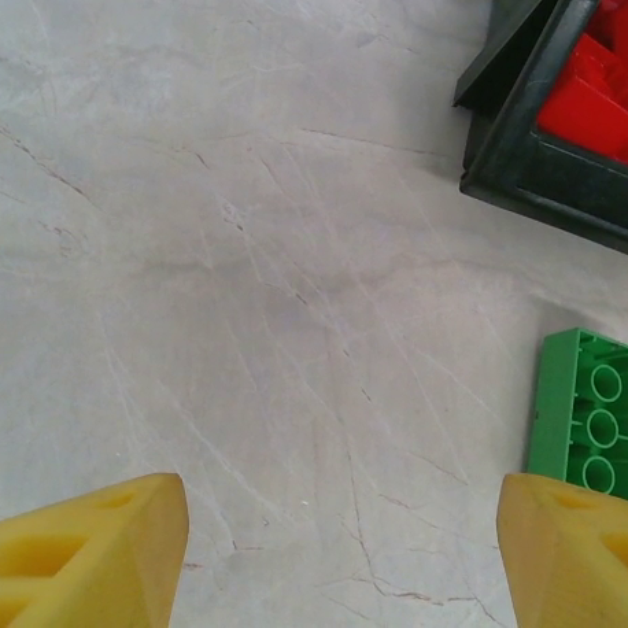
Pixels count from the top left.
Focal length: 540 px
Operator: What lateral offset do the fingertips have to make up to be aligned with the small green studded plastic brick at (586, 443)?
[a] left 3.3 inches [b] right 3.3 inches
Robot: [b] right 3.3 inches
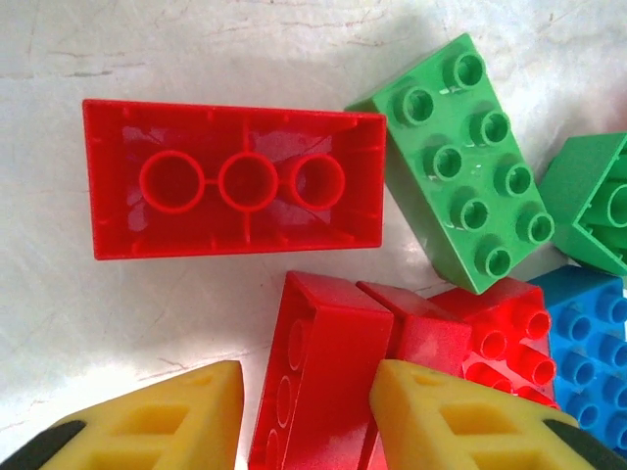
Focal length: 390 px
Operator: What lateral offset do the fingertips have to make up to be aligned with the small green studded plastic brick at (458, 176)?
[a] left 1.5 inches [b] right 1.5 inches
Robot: [b] right 1.5 inches
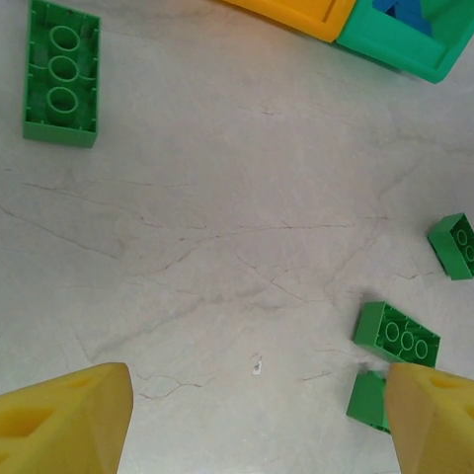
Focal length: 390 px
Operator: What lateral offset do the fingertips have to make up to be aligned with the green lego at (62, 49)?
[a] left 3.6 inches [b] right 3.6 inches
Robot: [a] left 3.6 inches
